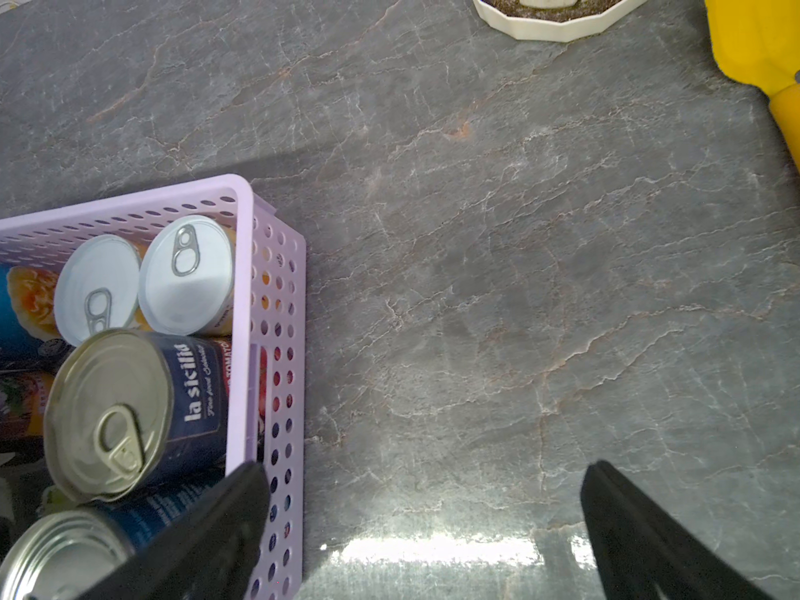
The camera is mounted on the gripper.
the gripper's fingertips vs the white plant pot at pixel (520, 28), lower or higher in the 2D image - lower
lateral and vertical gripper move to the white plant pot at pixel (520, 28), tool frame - 7 cm right and 14 cm up
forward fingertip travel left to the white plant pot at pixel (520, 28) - 25 cm
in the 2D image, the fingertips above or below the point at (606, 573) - above
